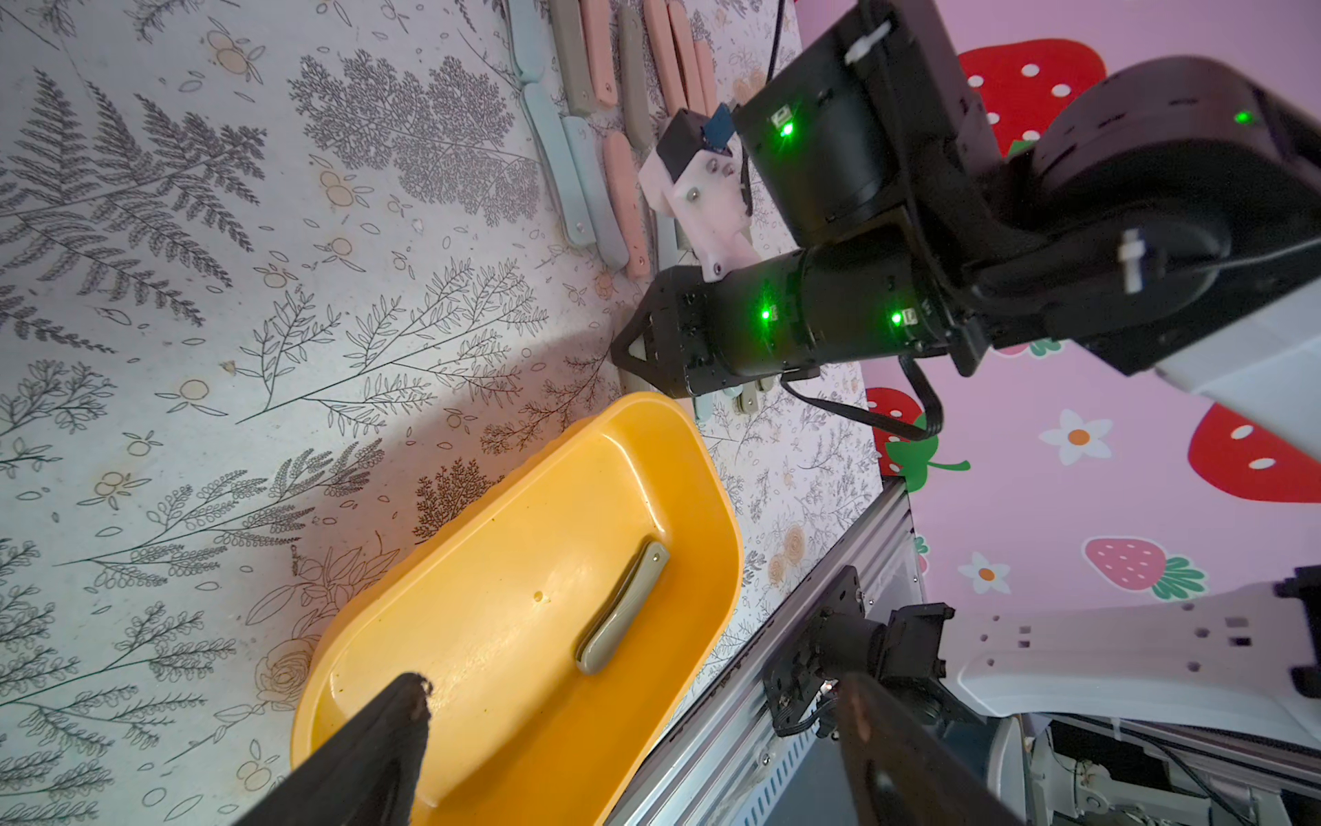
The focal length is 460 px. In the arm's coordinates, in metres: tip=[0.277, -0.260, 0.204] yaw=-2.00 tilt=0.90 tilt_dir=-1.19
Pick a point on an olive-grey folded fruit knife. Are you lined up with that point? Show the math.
Olive-grey folded fruit knife: pixel (622, 608)
Spot straight below the gripper: (399, 572)
Error right in the image ~ 0.141 m
Error up in the image ~ -0.038 m
Image right, in the arm's axes = (cos(yaw), sin(yaw)) = (cos(-2.00), sin(-2.00)) = (-0.416, -0.909)
Image up, in the arm's axes = (-sin(yaw), cos(yaw)) = (0.909, -0.416)
Move = error right * image right + error up * image up = 0.141 * (-0.416, -0.909) + (-0.038) * (0.909, -0.416) = (-0.093, -0.112) m
Target = tip + move = (0.277, -0.260) + (-0.093, -0.112) = (0.184, -0.372) m
Length of the move = sqrt((-0.093)**2 + (-0.112)**2) = 0.146 m
Lined up (within 0.02 m)? 0.146 >= 0.02, so no
